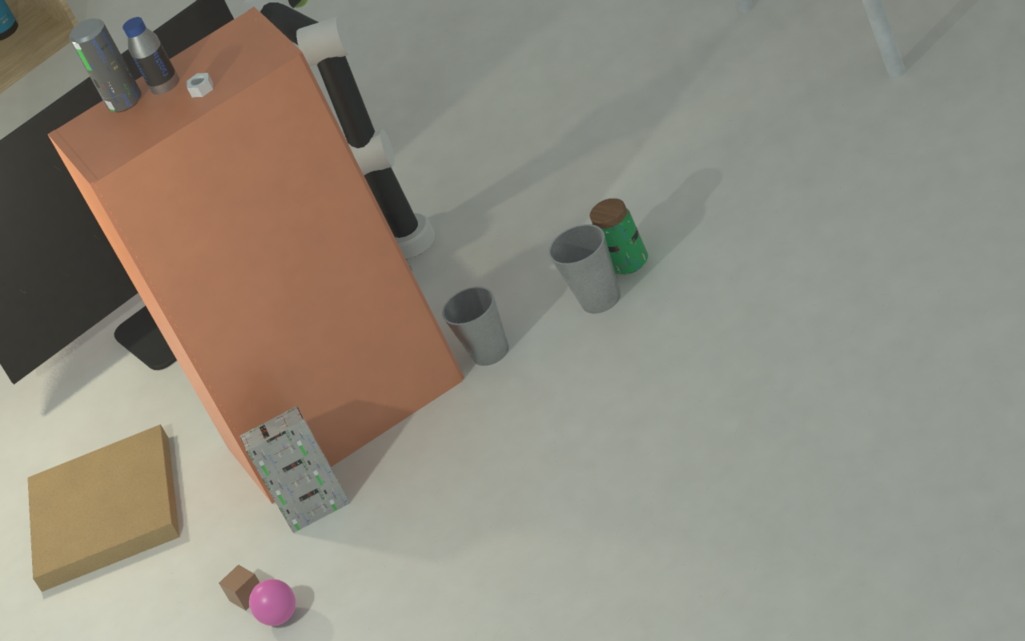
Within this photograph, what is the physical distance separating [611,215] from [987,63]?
0.652m

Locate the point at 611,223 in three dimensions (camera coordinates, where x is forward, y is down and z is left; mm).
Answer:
(4721, -146, -150)

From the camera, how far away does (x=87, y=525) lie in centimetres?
475.0

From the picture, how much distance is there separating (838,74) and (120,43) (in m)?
1.538

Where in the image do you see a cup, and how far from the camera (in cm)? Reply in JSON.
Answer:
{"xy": [477, 324], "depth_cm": 467.9}

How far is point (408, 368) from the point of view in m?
4.680

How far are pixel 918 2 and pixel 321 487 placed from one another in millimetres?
1290

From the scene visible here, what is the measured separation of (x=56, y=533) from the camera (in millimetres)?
4763

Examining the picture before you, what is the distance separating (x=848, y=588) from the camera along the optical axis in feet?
13.525

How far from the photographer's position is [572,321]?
475.0 centimetres

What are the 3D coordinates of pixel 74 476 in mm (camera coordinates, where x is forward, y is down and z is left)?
(4853, 242, 681)

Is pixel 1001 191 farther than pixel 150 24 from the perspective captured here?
No

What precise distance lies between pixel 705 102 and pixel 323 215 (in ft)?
2.739

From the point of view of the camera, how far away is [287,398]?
4.604 metres

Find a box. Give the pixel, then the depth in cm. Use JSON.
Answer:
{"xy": [102, 508], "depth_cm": 476.8}

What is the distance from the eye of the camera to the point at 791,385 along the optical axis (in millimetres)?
4462

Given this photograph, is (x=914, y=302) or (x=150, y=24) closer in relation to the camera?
(x=914, y=302)

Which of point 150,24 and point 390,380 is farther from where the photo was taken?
point 150,24

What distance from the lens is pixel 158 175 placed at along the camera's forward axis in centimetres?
433.6
